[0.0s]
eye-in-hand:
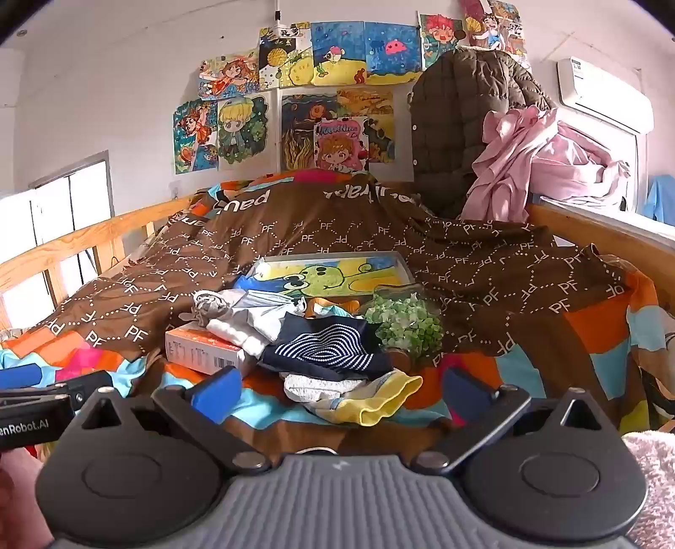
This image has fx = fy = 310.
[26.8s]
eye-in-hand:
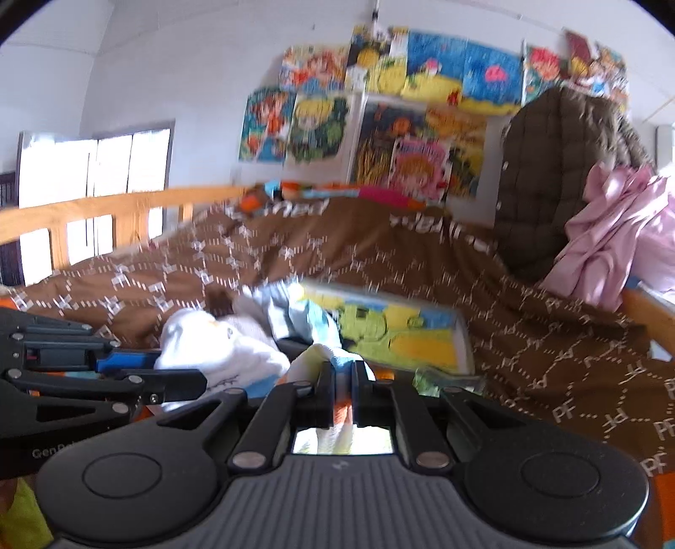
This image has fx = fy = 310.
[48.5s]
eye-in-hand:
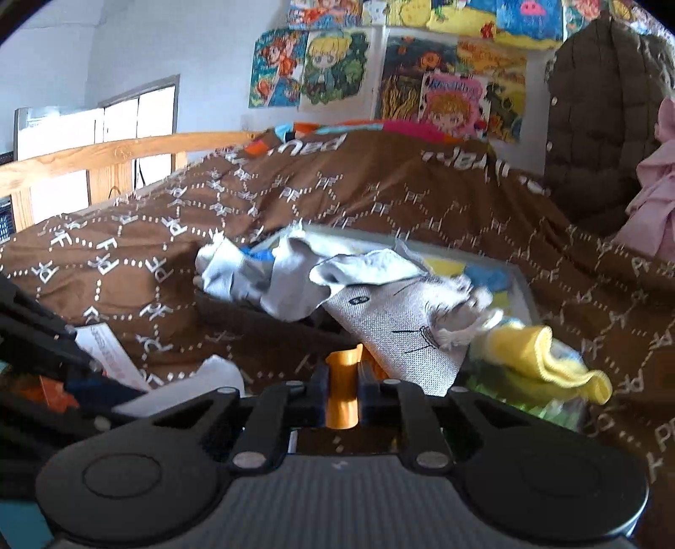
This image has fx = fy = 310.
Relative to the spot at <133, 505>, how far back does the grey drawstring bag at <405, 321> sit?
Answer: ~171mm
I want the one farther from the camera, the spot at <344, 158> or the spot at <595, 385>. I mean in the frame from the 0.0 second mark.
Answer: the spot at <344, 158>
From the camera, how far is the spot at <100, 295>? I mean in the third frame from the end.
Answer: ~425mm
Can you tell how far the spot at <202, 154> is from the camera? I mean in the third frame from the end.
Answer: ~1313mm
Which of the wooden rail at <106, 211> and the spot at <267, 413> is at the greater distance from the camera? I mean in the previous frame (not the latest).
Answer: the wooden rail at <106, 211>
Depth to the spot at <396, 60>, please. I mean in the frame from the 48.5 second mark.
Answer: ~881mm
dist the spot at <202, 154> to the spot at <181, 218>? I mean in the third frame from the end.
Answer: ~534mm
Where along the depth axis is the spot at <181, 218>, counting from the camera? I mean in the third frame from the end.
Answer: ~990mm
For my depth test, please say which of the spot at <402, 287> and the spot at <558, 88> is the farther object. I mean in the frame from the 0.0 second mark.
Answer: the spot at <558, 88>
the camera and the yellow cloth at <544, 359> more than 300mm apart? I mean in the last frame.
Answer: no
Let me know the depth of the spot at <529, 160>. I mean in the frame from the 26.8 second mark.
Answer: ~754mm
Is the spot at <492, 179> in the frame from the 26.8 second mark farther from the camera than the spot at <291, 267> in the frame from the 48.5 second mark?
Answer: yes
